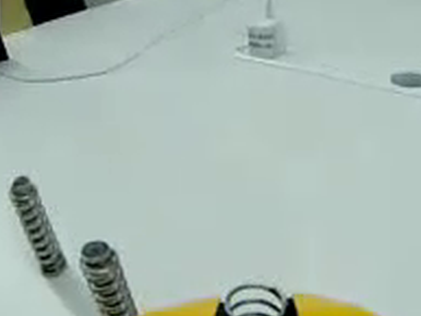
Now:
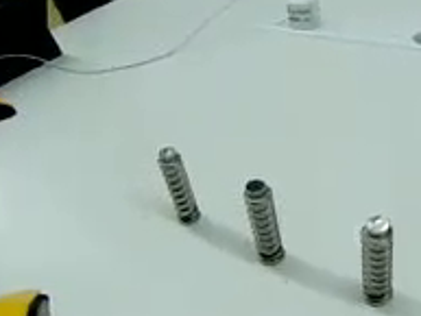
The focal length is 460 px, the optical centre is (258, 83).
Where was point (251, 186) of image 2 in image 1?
[89, 250]
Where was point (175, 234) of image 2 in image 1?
[34, 285]
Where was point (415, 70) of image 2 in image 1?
[381, 112]
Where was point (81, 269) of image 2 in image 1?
out of view
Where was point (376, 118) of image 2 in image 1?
[321, 170]
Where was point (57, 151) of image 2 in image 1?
out of view
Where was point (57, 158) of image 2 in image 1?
out of view
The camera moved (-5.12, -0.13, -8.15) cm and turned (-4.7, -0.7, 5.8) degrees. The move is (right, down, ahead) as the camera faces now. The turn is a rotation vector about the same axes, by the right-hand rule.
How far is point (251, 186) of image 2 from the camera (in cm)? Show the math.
Same point in image 1: (89, 250)
Lens distortion: too large to triangulate
Depth by eye ~ 25.0 cm
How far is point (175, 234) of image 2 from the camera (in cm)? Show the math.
Same point in image 1: (34, 285)
Lens distortion: too large to triangulate
Depth by eye ~ 30.0 cm
